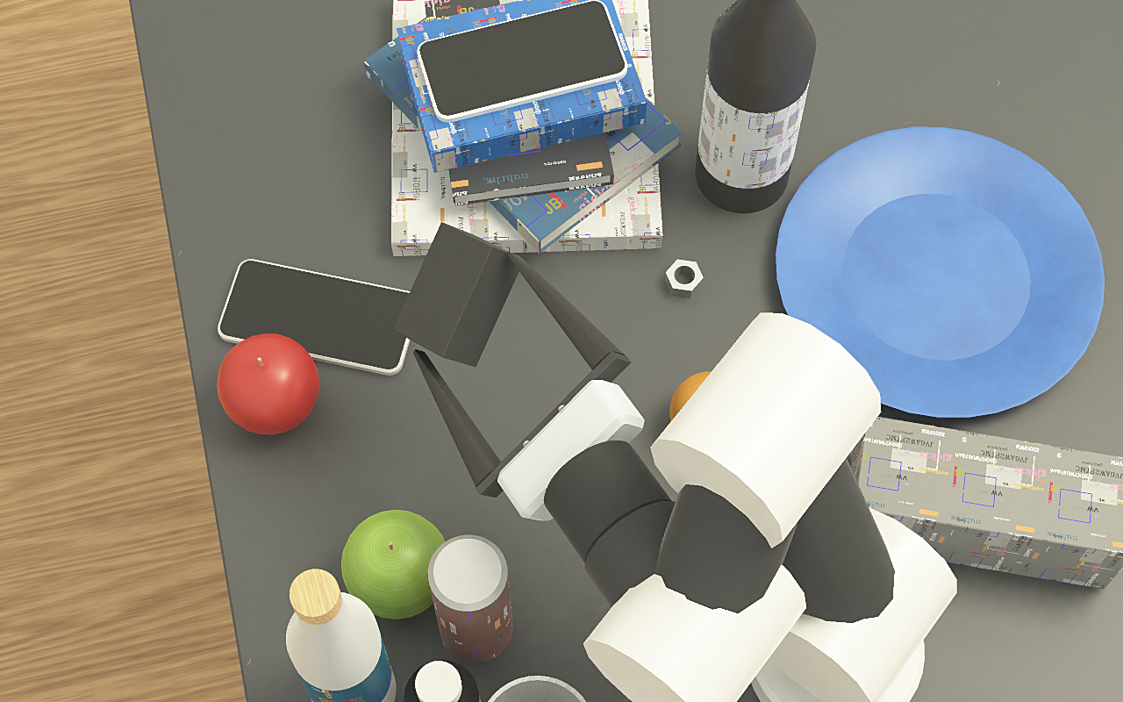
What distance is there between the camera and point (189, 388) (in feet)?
6.957

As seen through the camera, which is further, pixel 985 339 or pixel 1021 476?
pixel 985 339

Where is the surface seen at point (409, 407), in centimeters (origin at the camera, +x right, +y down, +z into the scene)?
(-11.7, 4.3, 142.7)

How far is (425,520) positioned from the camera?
1.332 m

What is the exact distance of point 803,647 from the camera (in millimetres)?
1191

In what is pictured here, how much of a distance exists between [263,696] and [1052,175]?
736 millimetres

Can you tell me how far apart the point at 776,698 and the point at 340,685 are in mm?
306

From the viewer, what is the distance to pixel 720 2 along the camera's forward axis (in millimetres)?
1583

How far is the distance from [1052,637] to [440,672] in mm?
452

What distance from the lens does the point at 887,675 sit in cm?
119.2

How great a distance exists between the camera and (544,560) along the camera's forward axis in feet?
4.511

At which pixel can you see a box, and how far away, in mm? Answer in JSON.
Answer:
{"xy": [457, 296], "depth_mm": 1249}

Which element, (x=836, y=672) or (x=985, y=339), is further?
(x=985, y=339)

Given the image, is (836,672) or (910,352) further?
(910,352)

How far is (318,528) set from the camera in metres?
1.386

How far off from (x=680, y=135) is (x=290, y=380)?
391 mm

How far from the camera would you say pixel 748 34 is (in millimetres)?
1305

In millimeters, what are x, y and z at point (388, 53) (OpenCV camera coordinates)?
(-140, -241, 1511)
